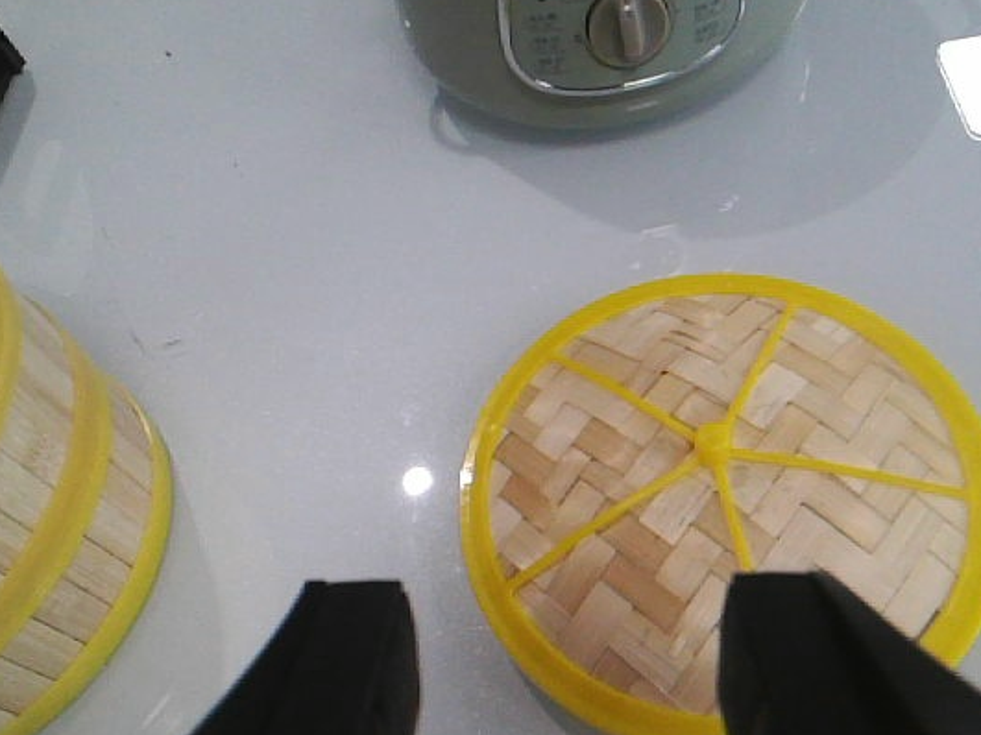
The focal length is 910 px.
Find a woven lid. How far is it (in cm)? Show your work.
Position in the image: (708, 427)
Edges: (485, 609), (966, 398)
Size in the image = √((966 - 485)² + (609 - 398)²) = 525 px
Actual size ≈ 22.0 cm
Depth = focal length · actual size / size in the image = 910 · 22.0 / 525 = 38.1 cm
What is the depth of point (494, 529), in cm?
38.7
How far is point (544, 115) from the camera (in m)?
0.506
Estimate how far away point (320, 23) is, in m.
0.647
